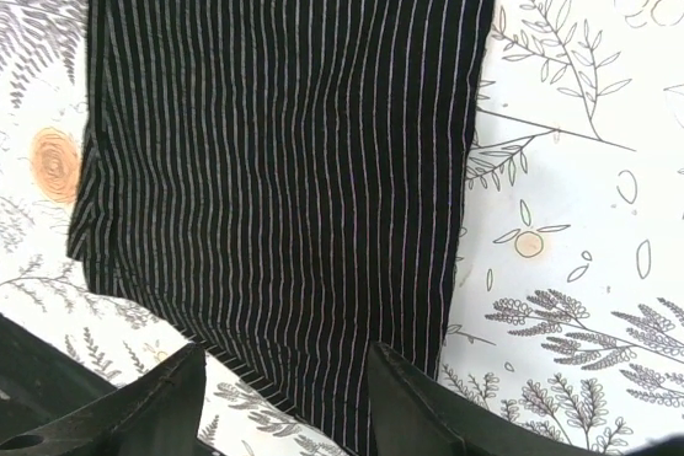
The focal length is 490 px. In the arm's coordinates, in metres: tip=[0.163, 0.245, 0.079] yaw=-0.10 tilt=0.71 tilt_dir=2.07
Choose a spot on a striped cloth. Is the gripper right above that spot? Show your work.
Striped cloth: pixel (278, 137)
Where the gripper would land: (350, 300)
Offset right in the picture ≈ -0.031 m
Offset up in the picture ≈ 0.065 m
Picture right, in the arm's axes = (cos(yaw), sin(yaw)) = (cos(-0.10), sin(-0.10)) = (0.995, -0.100)
Picture up, in the arm's axes = (-sin(yaw), cos(yaw)) = (0.100, 0.995)
Move = offset right * picture right + offset up * picture up = -0.031 * (0.995, -0.100) + 0.065 * (0.100, 0.995) = (-0.024, 0.068) m
Goal = tip + move = (0.163, 0.245) + (-0.024, 0.068) = (0.139, 0.313) m
Distance to move = sqrt((-0.024)^2 + 0.068^2) = 0.072 m
Lined up (within 0.02 m)? 0.072 >= 0.02, so no
